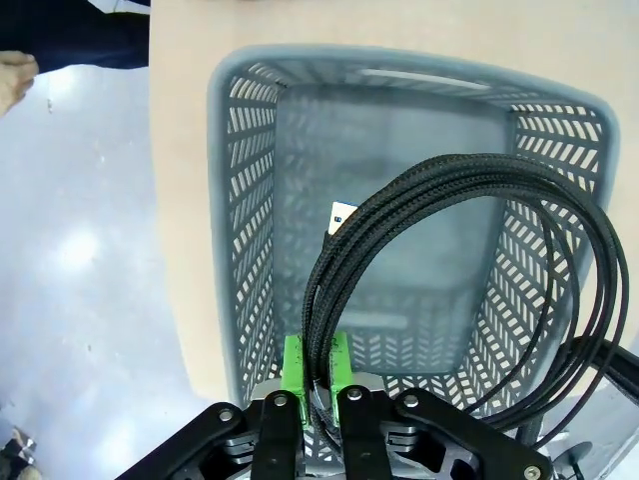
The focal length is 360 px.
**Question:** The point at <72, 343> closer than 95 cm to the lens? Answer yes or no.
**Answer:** No

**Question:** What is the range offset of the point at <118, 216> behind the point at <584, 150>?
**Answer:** 99.7 cm

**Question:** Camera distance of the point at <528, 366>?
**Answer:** 23.2 cm

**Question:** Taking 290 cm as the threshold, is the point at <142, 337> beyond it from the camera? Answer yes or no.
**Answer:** No

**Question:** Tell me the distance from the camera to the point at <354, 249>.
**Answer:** 12.2 cm

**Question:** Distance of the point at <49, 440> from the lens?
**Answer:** 185.5 cm

